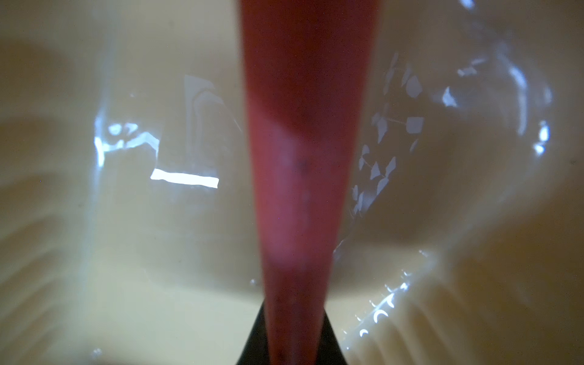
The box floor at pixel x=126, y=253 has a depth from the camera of 0.082 metres.
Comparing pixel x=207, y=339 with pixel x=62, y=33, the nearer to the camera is pixel x=62, y=33.
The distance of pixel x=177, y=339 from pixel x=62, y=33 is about 0.125 metres.
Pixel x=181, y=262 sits 0.086 metres from the camera.
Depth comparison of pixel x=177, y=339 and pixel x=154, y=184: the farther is pixel x=177, y=339.
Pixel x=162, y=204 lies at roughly 0.073 metres from the camera.
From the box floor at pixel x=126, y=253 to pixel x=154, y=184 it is 0.035 metres.
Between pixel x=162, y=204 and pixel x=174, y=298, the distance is 0.048 metres.
